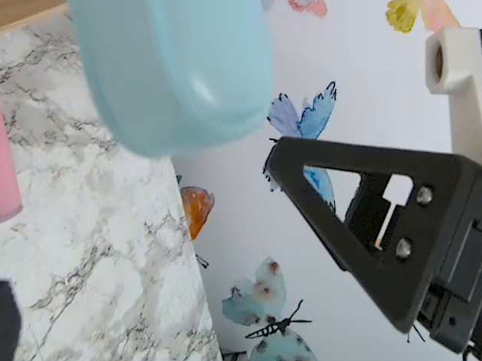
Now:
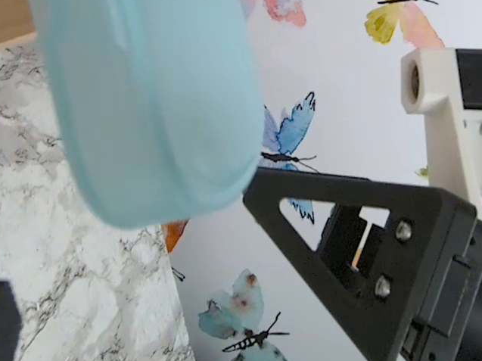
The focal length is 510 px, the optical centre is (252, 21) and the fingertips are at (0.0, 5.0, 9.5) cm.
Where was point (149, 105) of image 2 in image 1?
[163, 39]
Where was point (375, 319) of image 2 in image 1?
[395, 280]
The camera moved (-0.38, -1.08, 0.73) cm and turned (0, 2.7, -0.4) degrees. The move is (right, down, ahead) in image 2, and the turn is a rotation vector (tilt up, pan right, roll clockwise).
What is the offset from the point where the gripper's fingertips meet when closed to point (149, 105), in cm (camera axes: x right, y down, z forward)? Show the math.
In image 1: (163, 39)
Lens distortion: small
Without the rotation = (163, 39) rotated by (0, -2.7, 0.4) degrees = (138, 38)
Shift in y = 38 − 105 = -67 px
Pixels from centre = 38 − 21 = 17 px
Depth = (focal length × move down − pixels from centre × move ahead) / shift = (510 × (-1.08) − 17 × 0.73) / (-67) = (-550.8 − 12.41) / (-67) = -563.21 / (-67) = 8.4 cm
Right of the camera = (x − centre x) × depth / focal length = (149 − 252) × 8.4 / 510 = -1.7 cm
Down from the camera = (y − centre y) × depth / focal length = (105 − 21) × 8.4 / 510 = 1.4 cm
Offset = (right, down, depth) − fingertips = (-1.7, 1.4, 8.4) − (0.0, 5.0, 9.5) = (-1.7, -3.6, -1.1) cm
If I closed now, would that point be between the fingertips? no
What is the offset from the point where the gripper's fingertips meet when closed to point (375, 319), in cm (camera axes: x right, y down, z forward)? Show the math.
In image 1: (395, 280)
Lens distortion: small
Without the rotation = (395, 280) rotated by (0, -2.7, 0.4) degrees = (368, 278)
Shift in y = 278 − 319 = -41 px
Pixels from centre = 278 − 21 = 257 px
Depth = (focal length × move down − pixels from centre × move ahead) / shift = (510 × (-1.08) − 257 × 0.73) / (-41) = (-550.8 − 187.61) / (-41) = -738.41 / (-41) = 18.0 cm
Right of the camera ≈ 4.3 cm
Down from the camera ≈ 9.8 cm
Offset = (right, down, depth) − fingertips = (4.3, 9.8, 18.0) − (0.0, 5.0, 9.5) = (4.3, 4.8, 8.5) cm
If I closed now, would that point be between the fingertips? no
